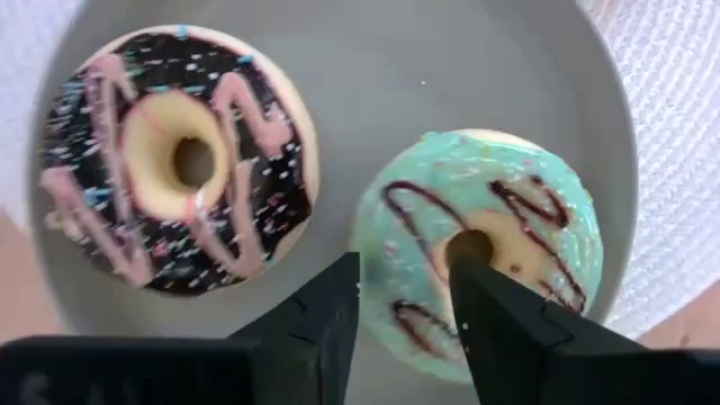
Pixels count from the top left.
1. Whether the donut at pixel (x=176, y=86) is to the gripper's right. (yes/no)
No.
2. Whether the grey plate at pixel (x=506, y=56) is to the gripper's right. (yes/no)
Yes.
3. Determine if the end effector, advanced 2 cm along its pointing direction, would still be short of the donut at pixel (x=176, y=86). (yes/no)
No.
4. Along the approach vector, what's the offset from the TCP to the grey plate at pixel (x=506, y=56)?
~43 mm.
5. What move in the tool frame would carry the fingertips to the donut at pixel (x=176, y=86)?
Left: 62 mm, then up: 53 mm, then forward: 9 mm.
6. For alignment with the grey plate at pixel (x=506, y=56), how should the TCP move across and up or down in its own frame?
Right: 41 mm, then up: 62 mm.
